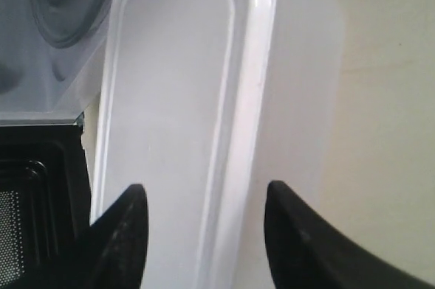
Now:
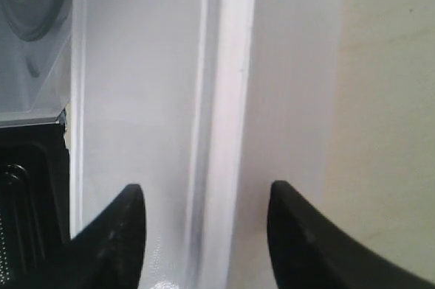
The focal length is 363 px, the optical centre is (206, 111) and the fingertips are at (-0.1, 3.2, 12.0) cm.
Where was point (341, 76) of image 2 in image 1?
[340, 95]
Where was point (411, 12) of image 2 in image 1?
[400, 45]
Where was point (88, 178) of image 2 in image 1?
[112, 173]
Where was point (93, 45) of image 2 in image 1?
[126, 55]
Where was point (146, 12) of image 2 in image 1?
[179, 32]
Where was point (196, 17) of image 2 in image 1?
[223, 40]
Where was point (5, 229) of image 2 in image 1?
[22, 220]
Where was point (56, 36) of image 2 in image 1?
[86, 45]
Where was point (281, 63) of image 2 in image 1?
[290, 82]
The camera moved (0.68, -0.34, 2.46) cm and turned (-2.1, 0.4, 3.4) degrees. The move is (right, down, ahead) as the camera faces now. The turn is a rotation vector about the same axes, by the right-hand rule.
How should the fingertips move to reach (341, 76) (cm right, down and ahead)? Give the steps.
In image 1: (340, 95)
Lens distortion: small
Without the rotation = (340, 95) rotated by (2.1, -0.4, -3.4) degrees = (336, 74)
Disparity in x = 336 − 341 = -5 px, too small to triangulate
Depth by eye ≈ 14.2 cm
Right of the camera = (x − centre x) × depth ÷ focal length = (341 − 206) × 14.2 ÷ 363 = 5.3 cm
Down from the camera = (y − centre y) × depth ÷ focal length = (76 − 111) × 14.2 ÷ 363 = -1.4 cm
Offset = (right, down, depth) − fingertips = (5.3, -1.4, 14.2) − (-0.1, 3.2, 12.0) = (5.4, -4.6, 2.2) cm
Would the fingertips close on that exact spot? no
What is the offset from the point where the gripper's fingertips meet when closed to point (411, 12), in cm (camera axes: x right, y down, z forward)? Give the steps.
In image 1: (400, 45)
Lens distortion: small
Without the rotation = (400, 45) rotated by (2.1, -0.4, -3.4) degrees = (394, 20)
Disparity in x = 394 − 411 = -17 px
Pixels from centre = 394 − 206 = 188 px
Depth = (focal length × move right − pixels from centre × move ahead) ÷ disparity = (363 × 0.68 − 188 × 2.46) ÷ (-17) = (246.84 − 462.48) ÷ (-17) = -215.64 ÷ (-17) = 12.7 cm
Right of the camera = (x − centre x) × depth ÷ focal length = (411 − 206) × 12.7 ÷ 363 = 7.2 cm
Down from the camera = (y − centre y) × depth ÷ focal length = (12 − 111) × 12.7 ÷ 363 = -3.5 cm
Offset = (right, down, depth) − fingertips = (7.2, -3.5, 12.7) − (-0.1, 3.2, 12.0) = (7.3, -6.7, 0.7) cm
Would the fingertips close on that exact spot? no
